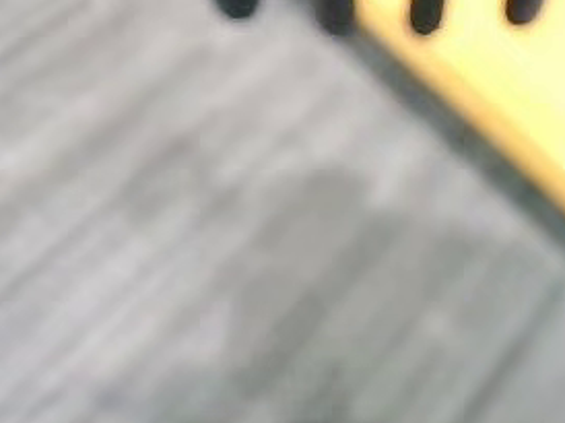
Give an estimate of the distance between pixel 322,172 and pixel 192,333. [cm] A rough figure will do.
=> About 18 cm, straight-line.
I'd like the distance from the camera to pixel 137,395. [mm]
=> I'd estimate 519 mm.
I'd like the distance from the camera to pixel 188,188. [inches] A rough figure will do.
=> It's about 22 in away.
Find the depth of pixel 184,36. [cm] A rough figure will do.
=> Close to 60 cm.
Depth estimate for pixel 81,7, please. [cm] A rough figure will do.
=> Pixel 81,7 sits about 60 cm away.
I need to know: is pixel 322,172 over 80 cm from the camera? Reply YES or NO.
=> NO
